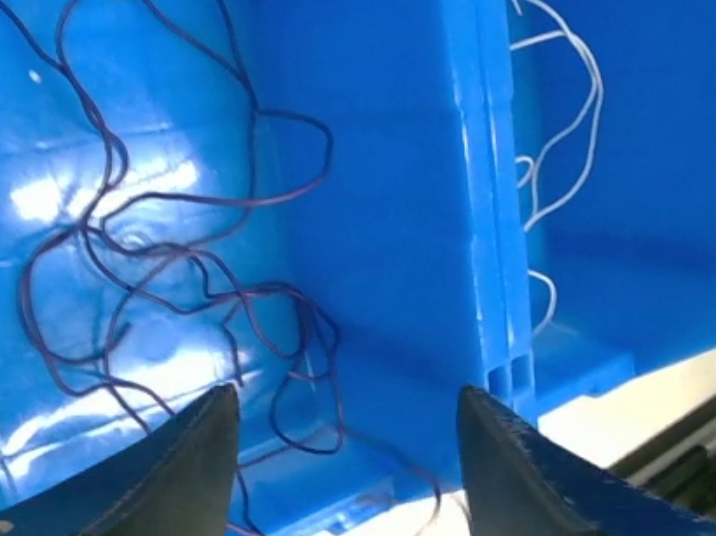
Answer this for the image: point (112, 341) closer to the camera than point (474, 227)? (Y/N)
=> N
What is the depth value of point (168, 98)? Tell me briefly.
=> Around 25.0 cm.
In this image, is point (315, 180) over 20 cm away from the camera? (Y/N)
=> Y
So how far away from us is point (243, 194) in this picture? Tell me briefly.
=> Approximately 27.1 cm.
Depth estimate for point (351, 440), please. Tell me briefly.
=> About 28.2 cm.
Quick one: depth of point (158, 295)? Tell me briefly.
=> Estimated at 25.7 cm.
